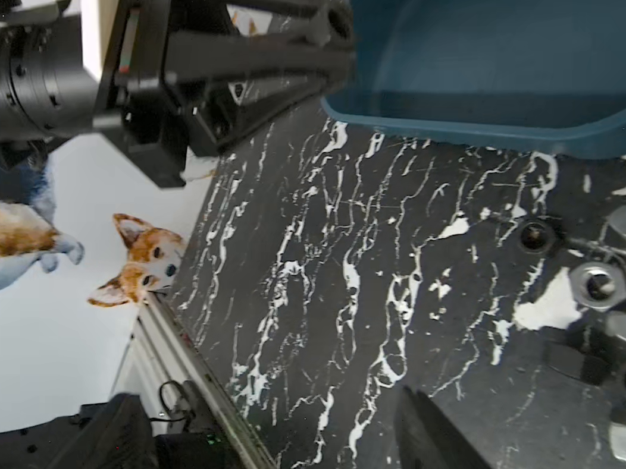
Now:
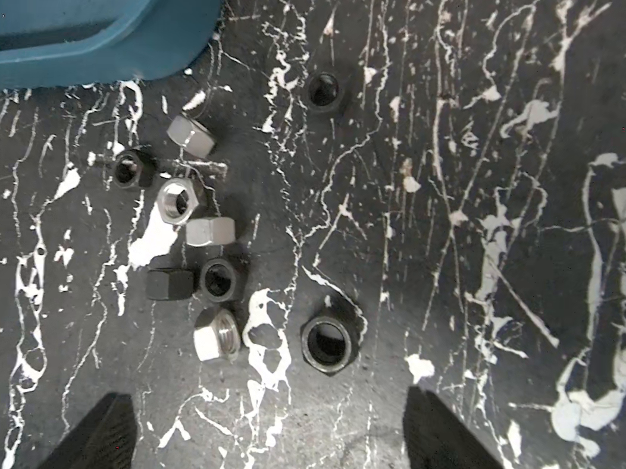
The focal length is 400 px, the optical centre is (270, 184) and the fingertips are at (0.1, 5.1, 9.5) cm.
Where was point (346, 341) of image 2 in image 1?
out of view
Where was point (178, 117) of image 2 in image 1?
[623, 205]
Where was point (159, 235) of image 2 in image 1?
[557, 308]
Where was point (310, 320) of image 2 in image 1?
out of view
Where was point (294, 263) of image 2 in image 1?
out of view
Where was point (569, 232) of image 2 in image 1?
out of view
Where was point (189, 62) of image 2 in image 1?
out of view
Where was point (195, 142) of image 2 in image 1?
out of view
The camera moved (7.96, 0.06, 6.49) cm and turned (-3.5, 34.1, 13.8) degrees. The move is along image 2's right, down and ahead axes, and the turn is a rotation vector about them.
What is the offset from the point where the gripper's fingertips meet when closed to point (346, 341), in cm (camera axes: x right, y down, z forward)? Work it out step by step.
In image 1: out of view, so can't triangulate
Depth: about 16.9 cm
Right of the camera: about 3.2 cm
Down from the camera: about 6.2 cm
Offset = (right, down, depth) - fingertips = (3.2, 6.2, 16.9) - (0.1, 5.1, 9.5) = (3.1, 1.1, 7.4) cm
Would the fingertips close on that exact spot? no
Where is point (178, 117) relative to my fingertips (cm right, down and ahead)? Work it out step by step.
In image 1: (623, 205)
Lens distortion: small
With the camera's turn undone = (623, 205) rotated by (3.5, -34.1, -13.8) degrees = (317, 138)
Disparity in x = 317 - 178 = 139 px
Pixels from centre = 317 - 270 = 47 px
Depth = (focal length * move right - pixels from centre * move ahead) / disparity = (400 * 7.96 - 47 * 6.49) / 139 = (3184 - 305.03) / 139 = 2878.97 / 139 = 20.7 cm
Right of the camera: about -4.7 cm
Down from the camera: about -3.2 cm
Offset = (right, down, depth) - fingertips = (-4.7, -3.2, 20.7) - (0.1, 5.1, 9.5) = (-4.8, -8.3, 11.2) cm
Would the fingertips close on that exact spot? no
